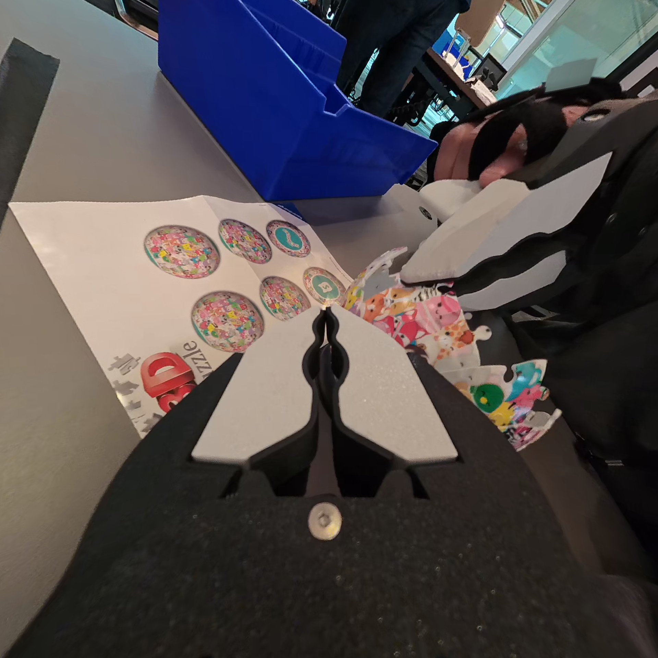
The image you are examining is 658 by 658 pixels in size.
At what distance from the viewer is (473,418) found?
7.2cm

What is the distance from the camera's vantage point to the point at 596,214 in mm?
132

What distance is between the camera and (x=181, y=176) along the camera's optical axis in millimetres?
223

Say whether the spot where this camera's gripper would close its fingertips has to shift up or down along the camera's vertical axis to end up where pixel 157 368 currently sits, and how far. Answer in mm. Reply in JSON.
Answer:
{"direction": "down", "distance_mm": 30}

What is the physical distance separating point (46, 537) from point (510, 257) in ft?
0.73

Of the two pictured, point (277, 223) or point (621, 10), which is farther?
point (621, 10)

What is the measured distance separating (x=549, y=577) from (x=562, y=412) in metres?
0.48

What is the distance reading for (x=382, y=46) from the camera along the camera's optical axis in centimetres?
134.9

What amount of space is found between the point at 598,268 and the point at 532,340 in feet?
1.07

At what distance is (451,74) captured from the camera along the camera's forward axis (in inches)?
69.78

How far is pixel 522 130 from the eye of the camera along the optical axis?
13.5 centimetres

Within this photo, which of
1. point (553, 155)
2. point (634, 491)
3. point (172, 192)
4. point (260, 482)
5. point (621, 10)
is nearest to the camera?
point (260, 482)

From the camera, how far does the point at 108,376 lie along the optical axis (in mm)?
130

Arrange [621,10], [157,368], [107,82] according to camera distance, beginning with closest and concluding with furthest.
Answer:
[157,368]
[107,82]
[621,10]

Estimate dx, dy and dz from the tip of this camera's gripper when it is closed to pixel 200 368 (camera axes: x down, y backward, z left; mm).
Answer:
(32, -11, 71)

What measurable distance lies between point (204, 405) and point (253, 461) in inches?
0.91

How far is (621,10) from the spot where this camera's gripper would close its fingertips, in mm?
5455

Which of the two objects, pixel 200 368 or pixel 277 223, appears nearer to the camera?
pixel 200 368

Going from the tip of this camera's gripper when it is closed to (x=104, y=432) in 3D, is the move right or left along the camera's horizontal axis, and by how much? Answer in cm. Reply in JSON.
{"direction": "left", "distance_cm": 9.5}

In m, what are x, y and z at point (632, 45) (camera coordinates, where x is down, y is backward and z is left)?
(-3.102, -3.016, -3.319)

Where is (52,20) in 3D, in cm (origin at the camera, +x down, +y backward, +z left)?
(-25.9, -23.1, 23.1)

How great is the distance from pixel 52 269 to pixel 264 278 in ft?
0.38

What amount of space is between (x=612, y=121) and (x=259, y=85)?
22.7 cm

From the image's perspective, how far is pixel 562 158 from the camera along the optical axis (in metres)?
0.10

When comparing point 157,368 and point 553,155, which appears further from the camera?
point 157,368

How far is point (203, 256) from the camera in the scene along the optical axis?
7.62 inches

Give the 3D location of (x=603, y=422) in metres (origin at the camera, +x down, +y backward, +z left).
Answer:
(0.122, -0.361, -0.359)
